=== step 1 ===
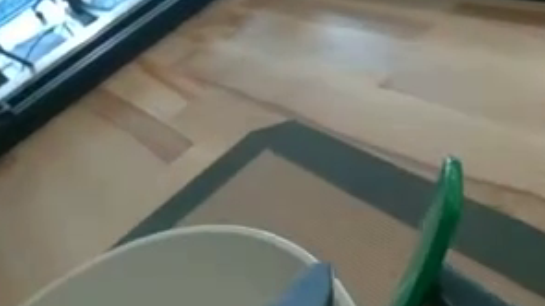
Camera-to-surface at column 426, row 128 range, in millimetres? 295 mm
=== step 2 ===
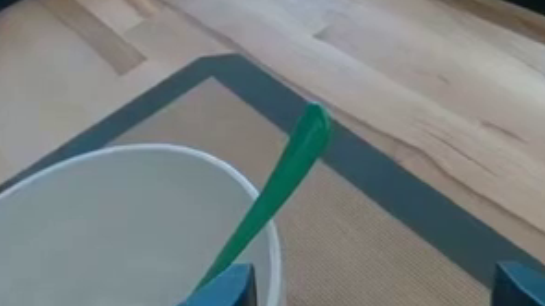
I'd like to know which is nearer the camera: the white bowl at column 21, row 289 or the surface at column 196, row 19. the white bowl at column 21, row 289
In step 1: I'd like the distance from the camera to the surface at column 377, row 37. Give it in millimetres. 389 mm
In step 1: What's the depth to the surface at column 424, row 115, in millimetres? 304 mm
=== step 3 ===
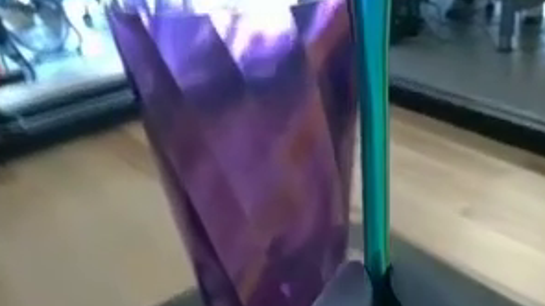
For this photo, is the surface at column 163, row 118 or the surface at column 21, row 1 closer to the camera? the surface at column 163, row 118
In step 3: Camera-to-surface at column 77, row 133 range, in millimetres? 505 mm
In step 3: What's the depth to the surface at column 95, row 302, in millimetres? 312 mm
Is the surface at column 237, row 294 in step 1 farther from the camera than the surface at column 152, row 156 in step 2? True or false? false
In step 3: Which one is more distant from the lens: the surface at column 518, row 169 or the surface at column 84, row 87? the surface at column 84, row 87
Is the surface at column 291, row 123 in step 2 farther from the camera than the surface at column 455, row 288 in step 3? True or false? true
